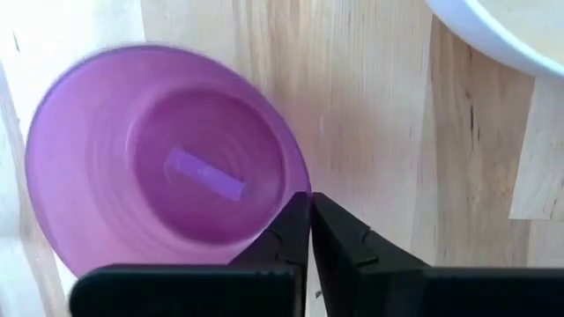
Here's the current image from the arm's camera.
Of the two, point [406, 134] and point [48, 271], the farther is point [48, 271].
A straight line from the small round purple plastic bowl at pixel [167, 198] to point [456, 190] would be 14.1 cm long.
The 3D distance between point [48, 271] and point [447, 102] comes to 27.2 cm.
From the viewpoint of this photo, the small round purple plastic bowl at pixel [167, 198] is 13.8 cm away.
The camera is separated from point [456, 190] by 13.9 cm.
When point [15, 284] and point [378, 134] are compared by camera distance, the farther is point [15, 284].
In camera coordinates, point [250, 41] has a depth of 14.3 cm.
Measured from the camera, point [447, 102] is 13.2 cm away.
